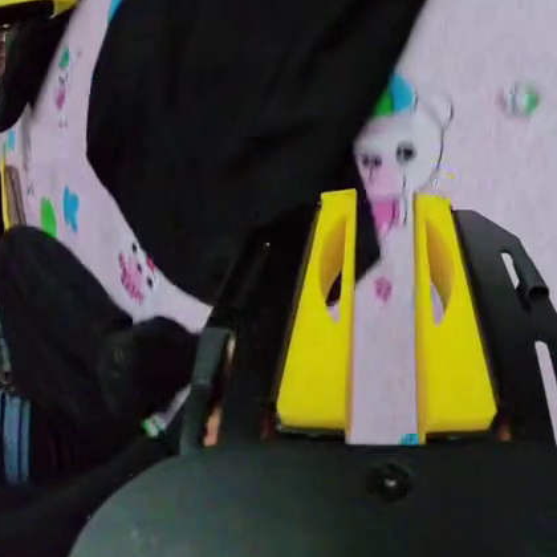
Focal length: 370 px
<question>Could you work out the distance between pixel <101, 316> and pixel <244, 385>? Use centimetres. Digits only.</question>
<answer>43.3</answer>
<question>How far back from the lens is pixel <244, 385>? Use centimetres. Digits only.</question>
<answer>7.3</answer>
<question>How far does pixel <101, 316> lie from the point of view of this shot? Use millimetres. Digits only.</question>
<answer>450</answer>
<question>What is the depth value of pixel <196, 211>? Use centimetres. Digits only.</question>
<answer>30.9</answer>
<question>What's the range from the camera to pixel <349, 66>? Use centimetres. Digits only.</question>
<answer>18.7</answer>
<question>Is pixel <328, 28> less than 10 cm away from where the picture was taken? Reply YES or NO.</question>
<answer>NO</answer>
